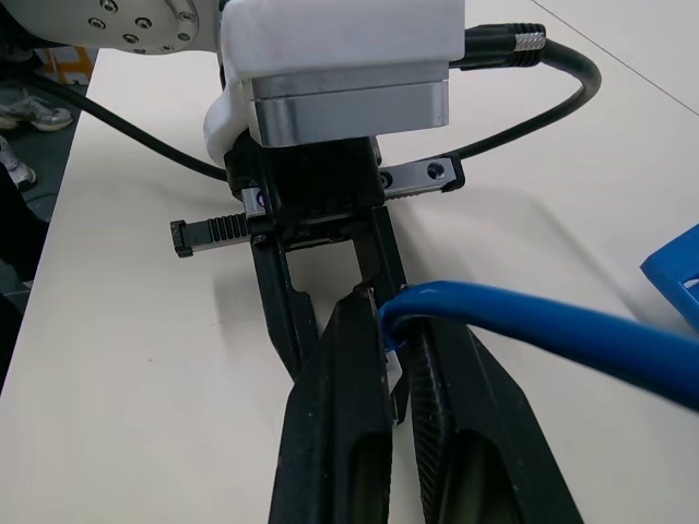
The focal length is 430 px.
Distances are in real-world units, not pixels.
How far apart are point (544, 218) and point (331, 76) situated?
0.561 ft

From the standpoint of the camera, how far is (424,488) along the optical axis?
7.3 centimetres

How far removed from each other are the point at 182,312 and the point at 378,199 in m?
0.102

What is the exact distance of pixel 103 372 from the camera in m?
0.168

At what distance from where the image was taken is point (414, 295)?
0.069 m

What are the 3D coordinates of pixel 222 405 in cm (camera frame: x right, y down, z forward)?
(-4.5, 5.1, 15.8)

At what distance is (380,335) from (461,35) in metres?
0.059

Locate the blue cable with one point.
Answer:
[546, 329]

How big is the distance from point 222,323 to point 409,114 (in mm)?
125

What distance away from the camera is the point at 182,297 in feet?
0.621

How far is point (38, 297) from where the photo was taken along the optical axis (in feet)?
0.622

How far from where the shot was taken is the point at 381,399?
0.063m

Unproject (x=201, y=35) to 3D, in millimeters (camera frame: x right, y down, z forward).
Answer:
(-58, -94, 174)

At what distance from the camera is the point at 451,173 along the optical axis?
0.515 ft

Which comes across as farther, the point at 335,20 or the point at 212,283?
the point at 212,283

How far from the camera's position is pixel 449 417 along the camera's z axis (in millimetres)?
62

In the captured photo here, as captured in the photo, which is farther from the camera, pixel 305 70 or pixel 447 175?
pixel 447 175

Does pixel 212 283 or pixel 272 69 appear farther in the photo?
pixel 212 283
